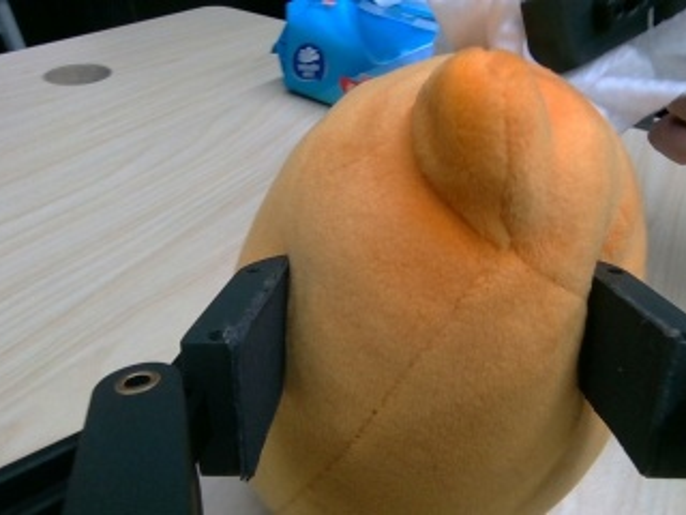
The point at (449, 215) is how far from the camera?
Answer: 0.077 metres
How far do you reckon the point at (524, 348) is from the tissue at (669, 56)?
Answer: 0.115 metres
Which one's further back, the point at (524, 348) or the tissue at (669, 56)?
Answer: the tissue at (669, 56)
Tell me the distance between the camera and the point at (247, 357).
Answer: 0.071 metres
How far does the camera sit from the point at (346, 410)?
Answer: 0.081 metres
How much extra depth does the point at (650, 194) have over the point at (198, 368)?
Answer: 0.232 metres
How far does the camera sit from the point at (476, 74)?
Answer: 0.071 metres
